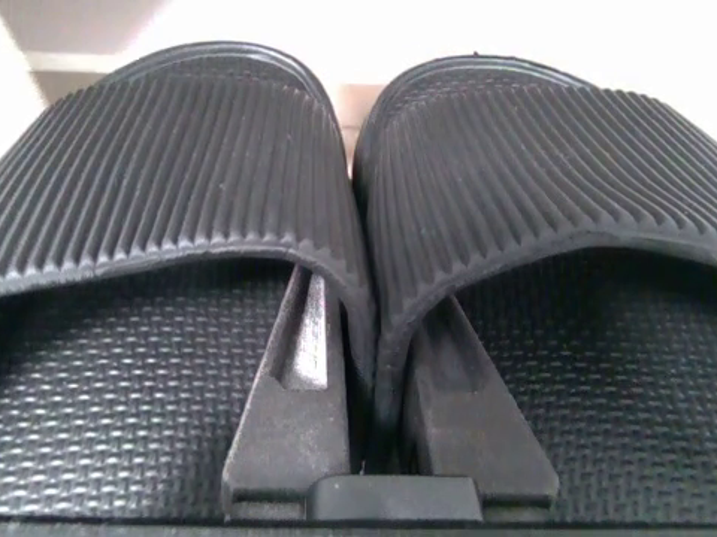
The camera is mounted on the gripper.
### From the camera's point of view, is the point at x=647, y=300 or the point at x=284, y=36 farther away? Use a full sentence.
Between the point at x=284, y=36 and the point at x=647, y=300, the one lying at greater depth is the point at x=284, y=36.

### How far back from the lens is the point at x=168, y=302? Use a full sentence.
The point at x=168, y=302 lies at roughly 4.1 in from the camera.

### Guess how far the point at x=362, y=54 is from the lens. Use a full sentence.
By my estimate, the point at x=362, y=54 is 11.3 in from the camera.

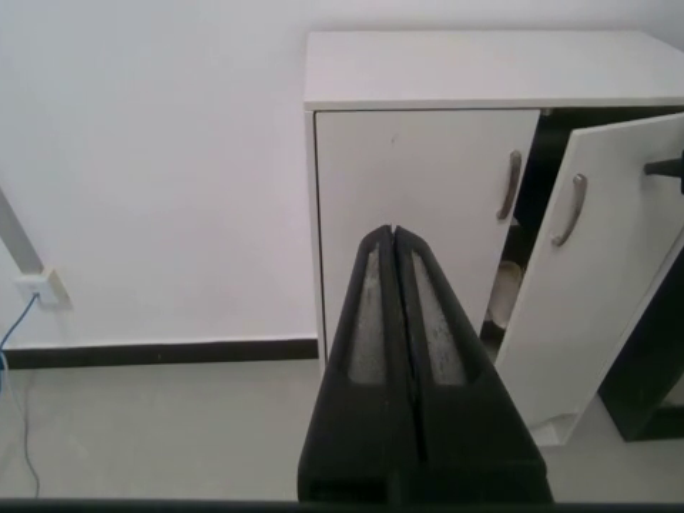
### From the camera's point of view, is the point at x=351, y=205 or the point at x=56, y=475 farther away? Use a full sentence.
Between the point at x=56, y=475 and the point at x=351, y=205, the one lying at greater depth is the point at x=56, y=475.

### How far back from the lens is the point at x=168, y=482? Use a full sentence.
The point at x=168, y=482 lies at roughly 42.9 in from the camera.

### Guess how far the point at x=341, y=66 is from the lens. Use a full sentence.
By my estimate, the point at x=341, y=66 is 25.0 in from the camera.

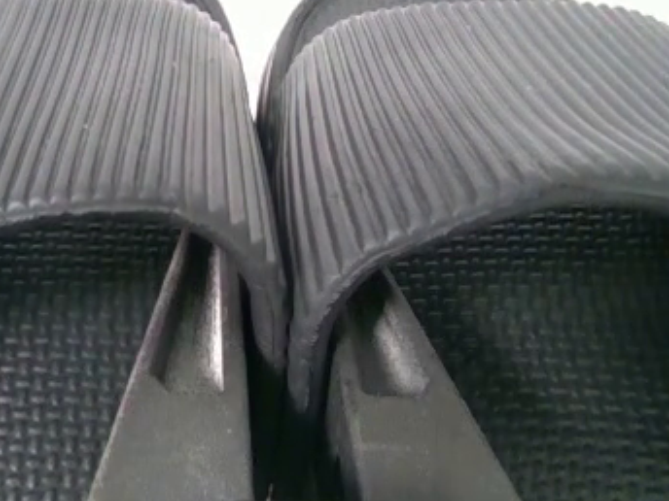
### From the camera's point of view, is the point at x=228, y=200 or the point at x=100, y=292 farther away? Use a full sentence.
Between the point at x=100, y=292 and the point at x=228, y=200, the one lying at greater depth is the point at x=100, y=292.

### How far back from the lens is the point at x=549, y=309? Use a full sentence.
The point at x=549, y=309 lies at roughly 4.4 in from the camera.

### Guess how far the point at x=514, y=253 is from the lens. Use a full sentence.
By my estimate, the point at x=514, y=253 is 4.6 in from the camera.

